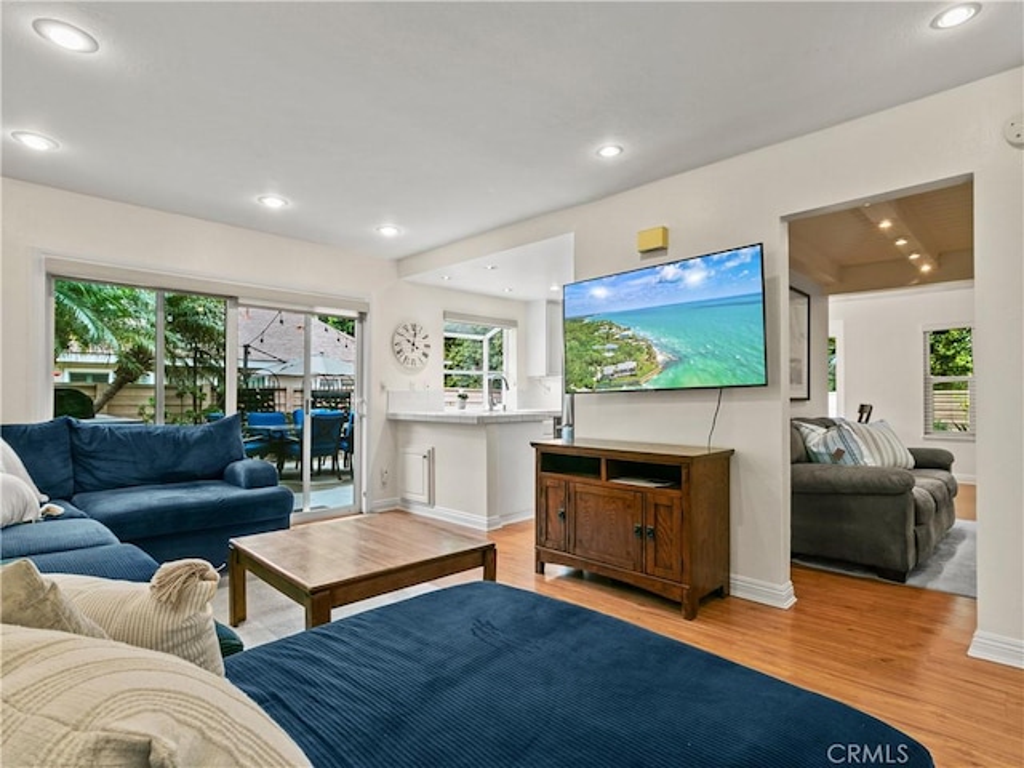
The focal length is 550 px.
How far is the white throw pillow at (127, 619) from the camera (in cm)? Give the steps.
Edge pixels: (45, 577), (220, 577)
Physical size ≈ 27.2 cm
Size in the image = 220 - 45 = 175 px
Depth = focal length × physical size / size in the image = 550 × 27.2 / 175 = 85.5 cm
